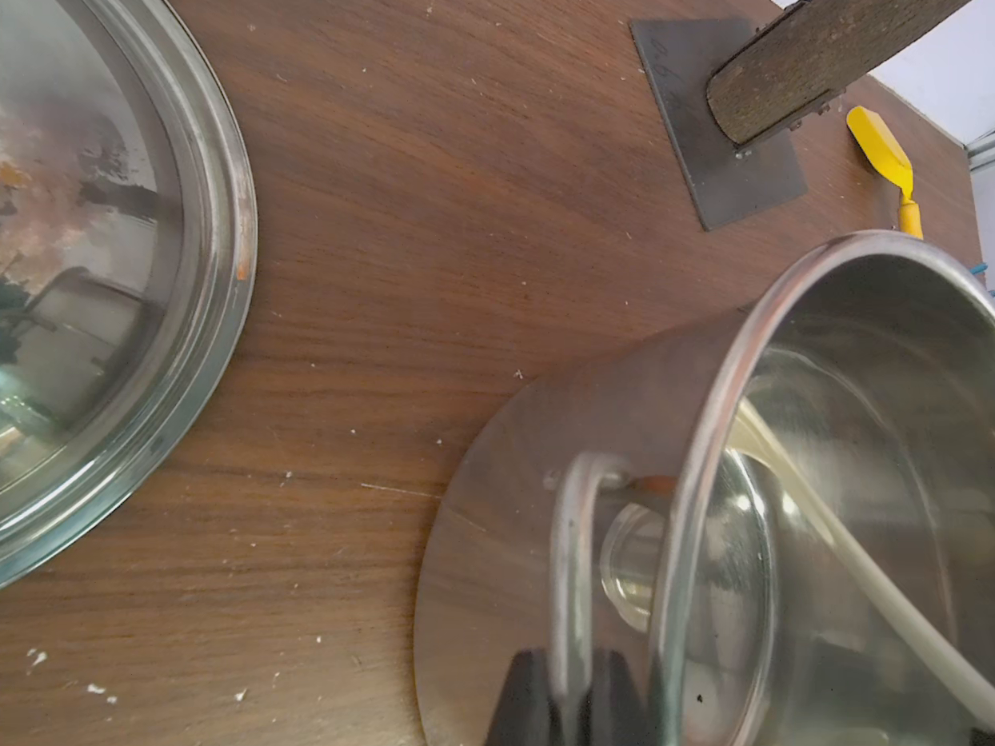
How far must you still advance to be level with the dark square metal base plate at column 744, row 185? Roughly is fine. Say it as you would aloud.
thirty-seven centimetres

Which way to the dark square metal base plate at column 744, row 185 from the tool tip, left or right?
right

